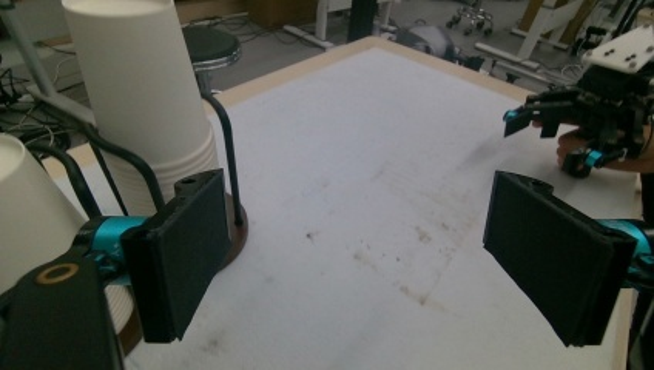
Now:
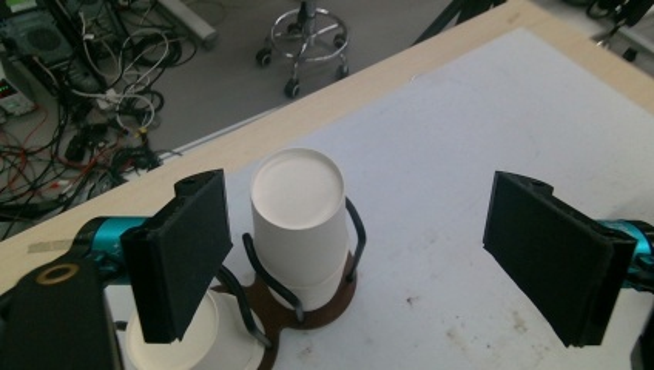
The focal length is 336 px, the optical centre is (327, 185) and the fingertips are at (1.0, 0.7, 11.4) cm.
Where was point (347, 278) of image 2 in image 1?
[236, 223]
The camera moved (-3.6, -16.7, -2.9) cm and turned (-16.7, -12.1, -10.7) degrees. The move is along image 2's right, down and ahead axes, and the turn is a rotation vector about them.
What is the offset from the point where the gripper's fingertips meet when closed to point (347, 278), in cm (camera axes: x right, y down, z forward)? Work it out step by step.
In image 1: (236, 223)
Lens distortion: small
With the camera's turn undone = (236, 223) rotated by (16.7, 12.1, 10.7) degrees = (312, 114)
Parallax in y = 114 - 278 = -164 px
Pixels from centre = 114 - 185 = -71 px
Depth = (focal length * move down - pixels from centre * move ahead) / parallax = (336 * (-16.7) - (-71) * (-2.9)) / (-164) = (-5611.2 - 205.9) / (-164) = -5817.1 / (-164) = 35.5 cm
Right of the camera = (x - centre x) * depth / focal length = (347 - 327) * 35.5 / 336 = 2.1 cm
Down from the camera = (y - centre y) * depth / focal length = (278 - 185) * 35.5 / 336 = 9.8 cm
Offset = (right, down, depth) - fingertips = (2.1, 9.8, 35.5) - (1.0, 0.7, 11.4) = (1.1, 9.1, 24.1) cm
Would the fingertips close on that exact spot? no
